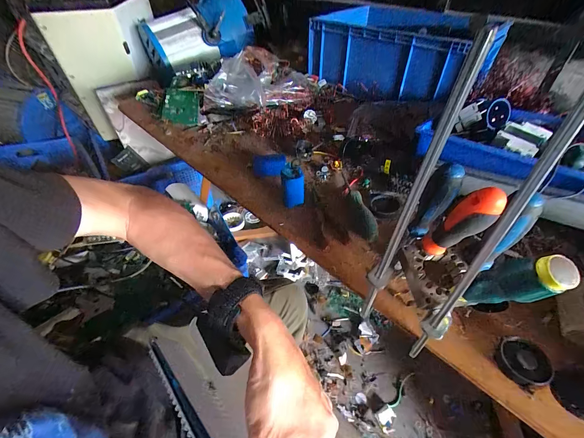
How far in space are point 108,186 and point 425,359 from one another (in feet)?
3.75

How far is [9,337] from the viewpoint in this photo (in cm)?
24.2

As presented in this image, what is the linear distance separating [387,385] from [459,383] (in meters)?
0.26

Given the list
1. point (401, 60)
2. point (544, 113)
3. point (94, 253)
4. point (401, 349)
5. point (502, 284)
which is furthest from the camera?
point (401, 349)

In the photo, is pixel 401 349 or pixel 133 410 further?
pixel 401 349

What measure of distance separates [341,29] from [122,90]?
1.04 m

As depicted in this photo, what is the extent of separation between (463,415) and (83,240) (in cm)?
125.6

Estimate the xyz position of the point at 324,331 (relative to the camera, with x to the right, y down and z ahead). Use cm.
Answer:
(12.8, 44.6, 110.7)

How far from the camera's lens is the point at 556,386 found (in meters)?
0.30

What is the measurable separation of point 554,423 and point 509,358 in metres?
0.06

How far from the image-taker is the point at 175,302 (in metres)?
0.74

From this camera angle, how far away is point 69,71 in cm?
126.9

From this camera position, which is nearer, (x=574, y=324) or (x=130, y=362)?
(x=574, y=324)

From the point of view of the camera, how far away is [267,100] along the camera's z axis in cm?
79.4

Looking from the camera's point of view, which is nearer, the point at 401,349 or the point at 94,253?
the point at 94,253

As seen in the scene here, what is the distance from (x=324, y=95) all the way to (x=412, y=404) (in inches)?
40.83

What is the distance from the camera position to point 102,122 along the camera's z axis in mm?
1504

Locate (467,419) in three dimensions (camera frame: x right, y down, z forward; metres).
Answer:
(0.569, 0.650, 0.907)

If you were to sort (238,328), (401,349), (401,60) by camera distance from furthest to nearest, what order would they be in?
(401,349), (401,60), (238,328)

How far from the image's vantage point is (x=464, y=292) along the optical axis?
0.25 m

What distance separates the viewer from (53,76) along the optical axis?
1.38m

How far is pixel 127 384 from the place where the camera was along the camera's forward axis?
398mm

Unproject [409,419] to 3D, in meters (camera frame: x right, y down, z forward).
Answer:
(0.375, 0.639, 0.893)
